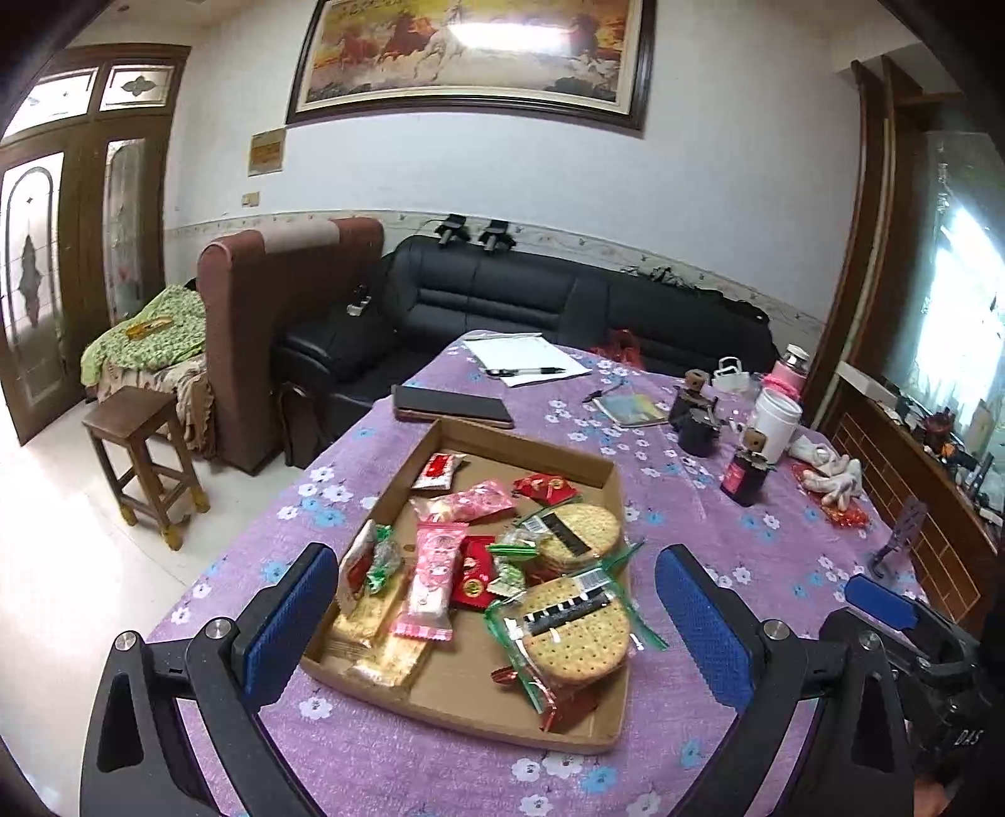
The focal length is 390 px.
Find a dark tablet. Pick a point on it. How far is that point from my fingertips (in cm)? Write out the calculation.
Where the fingertips would meet: pixel (495, 533), depth ~ 13.1 cm
Dark tablet: pixel (450, 405), depth ~ 50.2 cm
Ahead = object depth - fingertip depth = 50.2 - 13.1 = 37.1 cm
Right of the fingertips ~ -6.1 cm
Down from the fingertips ~ -7.1 cm
Total distance = sqrt(ahead**2 + right**2 + down**2) = sqrt(37.1**2 + (-6.1)**2 + (-7.1)**2) = 38.3 cm
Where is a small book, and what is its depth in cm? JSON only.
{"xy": [631, 409], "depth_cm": 60.8}
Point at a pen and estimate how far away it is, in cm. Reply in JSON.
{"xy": [526, 371], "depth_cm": 66.4}
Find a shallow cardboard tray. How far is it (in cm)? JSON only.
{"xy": [465, 702], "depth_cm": 20.7}
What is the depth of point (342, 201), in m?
1.68
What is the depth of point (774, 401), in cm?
50.7
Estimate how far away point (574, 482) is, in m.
0.43
